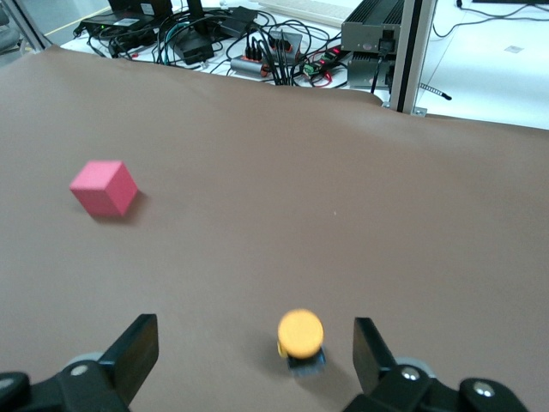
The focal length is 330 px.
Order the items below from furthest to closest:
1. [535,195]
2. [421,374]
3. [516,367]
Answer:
1. [535,195]
2. [516,367]
3. [421,374]

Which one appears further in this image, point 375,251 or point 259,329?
point 375,251

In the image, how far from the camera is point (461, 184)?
0.468 meters

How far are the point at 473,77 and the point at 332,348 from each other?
638 millimetres

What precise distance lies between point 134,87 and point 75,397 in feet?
2.791

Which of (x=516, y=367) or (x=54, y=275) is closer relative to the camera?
(x=516, y=367)

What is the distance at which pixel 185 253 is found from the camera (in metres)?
0.443

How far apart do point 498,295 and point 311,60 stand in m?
0.639

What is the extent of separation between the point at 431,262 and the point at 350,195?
14.3cm

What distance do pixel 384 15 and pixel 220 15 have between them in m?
0.552

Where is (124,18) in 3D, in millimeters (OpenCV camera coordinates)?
(-484, -608, 1047)

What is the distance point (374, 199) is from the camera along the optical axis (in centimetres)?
46.9

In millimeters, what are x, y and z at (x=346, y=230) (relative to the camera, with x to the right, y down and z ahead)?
(92, 27, 438)

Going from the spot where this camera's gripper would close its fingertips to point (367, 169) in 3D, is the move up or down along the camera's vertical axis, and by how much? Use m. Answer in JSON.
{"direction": "up", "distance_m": 0.124}

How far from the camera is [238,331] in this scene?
0.363 metres

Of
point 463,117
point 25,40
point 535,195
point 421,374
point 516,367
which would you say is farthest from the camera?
point 25,40

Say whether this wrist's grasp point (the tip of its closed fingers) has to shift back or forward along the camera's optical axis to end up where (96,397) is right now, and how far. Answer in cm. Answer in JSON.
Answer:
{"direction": "back", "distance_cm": 7.9}

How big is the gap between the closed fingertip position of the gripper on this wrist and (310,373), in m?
0.192

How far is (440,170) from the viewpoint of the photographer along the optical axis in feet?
1.611

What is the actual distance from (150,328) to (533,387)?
0.339 m

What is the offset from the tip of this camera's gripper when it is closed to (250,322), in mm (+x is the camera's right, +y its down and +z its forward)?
(-20, 63, 204)

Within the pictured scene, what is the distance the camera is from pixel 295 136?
23.24 inches

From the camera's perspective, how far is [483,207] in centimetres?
43.7

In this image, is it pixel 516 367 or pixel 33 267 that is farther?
pixel 33 267

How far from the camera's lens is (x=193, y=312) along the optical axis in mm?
384

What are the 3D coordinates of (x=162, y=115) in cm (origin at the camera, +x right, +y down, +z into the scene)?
(-24.1, -19.8, 69.6)

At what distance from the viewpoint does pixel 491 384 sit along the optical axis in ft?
0.315
